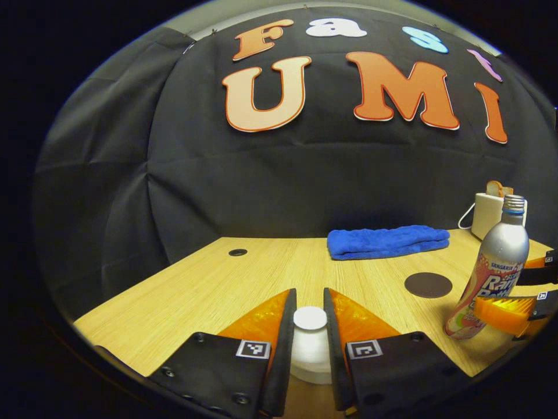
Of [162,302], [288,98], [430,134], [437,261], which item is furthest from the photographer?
[288,98]

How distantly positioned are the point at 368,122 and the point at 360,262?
18.08 inches

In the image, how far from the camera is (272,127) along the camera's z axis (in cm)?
55.8

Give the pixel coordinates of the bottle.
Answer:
[494, 267]

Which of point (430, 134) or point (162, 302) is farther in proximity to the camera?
point (430, 134)

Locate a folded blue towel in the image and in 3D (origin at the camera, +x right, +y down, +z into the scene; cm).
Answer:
(386, 241), at (30.2, 10.5, 45.5)

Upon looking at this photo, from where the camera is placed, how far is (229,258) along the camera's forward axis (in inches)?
21.09

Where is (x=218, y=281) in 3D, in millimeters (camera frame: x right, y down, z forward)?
(-146, 186, 388)

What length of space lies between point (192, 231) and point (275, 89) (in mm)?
688

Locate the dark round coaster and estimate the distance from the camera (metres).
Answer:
(428, 285), 0.236 metres

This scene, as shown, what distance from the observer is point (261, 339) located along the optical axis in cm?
7.5

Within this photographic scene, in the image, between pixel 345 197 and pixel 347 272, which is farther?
pixel 345 197

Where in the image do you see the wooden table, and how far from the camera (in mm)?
(195,291), 333 mm

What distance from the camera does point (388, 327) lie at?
7.2cm

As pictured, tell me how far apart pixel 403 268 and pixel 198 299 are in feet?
1.47

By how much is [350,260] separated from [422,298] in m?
0.24

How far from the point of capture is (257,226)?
0.70 m

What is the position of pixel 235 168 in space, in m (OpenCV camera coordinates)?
(-0.159, -0.164, 0.637)

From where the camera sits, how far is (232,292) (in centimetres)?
33.8

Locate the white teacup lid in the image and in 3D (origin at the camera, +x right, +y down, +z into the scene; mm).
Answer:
(311,350), at (13, 86, 72)

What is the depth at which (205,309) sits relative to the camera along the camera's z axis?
0.886ft

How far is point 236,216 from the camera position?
2.316 feet
